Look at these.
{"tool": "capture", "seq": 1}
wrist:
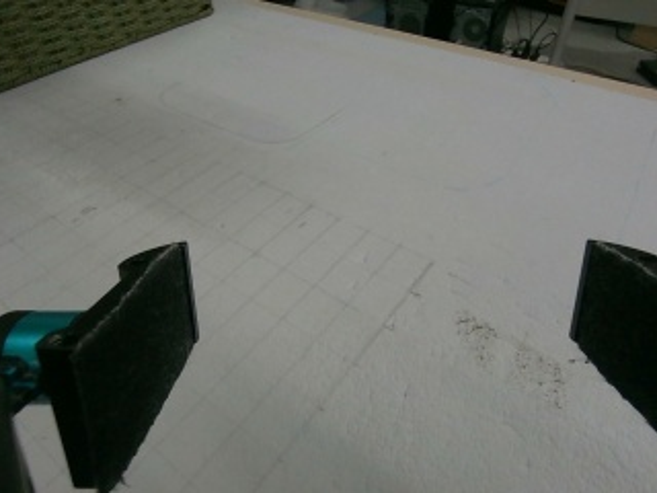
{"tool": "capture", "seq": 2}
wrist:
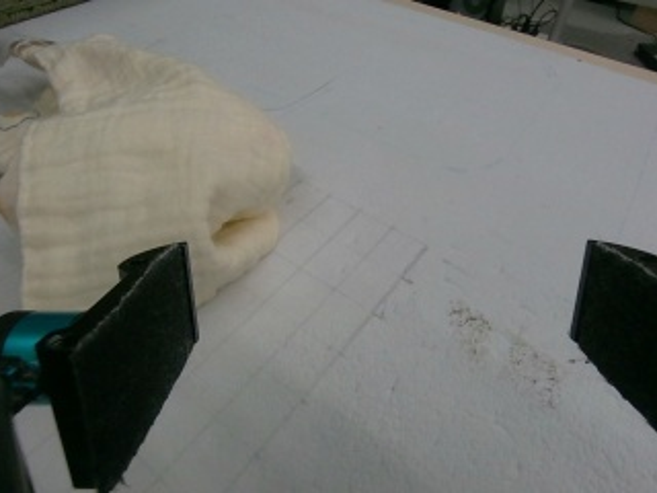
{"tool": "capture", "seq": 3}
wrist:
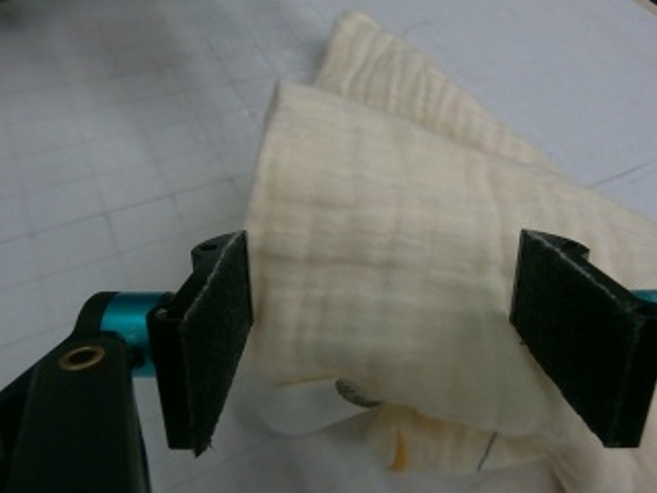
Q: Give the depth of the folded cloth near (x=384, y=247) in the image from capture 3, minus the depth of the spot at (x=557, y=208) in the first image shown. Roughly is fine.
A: -85 mm
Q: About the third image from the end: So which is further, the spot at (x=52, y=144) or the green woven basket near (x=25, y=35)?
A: the green woven basket near (x=25, y=35)
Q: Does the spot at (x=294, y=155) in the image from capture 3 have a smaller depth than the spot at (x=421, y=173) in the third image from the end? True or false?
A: true
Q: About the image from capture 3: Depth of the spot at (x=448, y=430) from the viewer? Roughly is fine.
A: 139 mm
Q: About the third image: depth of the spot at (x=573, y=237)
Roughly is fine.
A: 191 mm
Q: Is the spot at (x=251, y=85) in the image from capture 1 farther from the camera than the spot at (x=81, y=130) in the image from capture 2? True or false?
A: true
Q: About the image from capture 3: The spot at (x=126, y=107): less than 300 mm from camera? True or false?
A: true
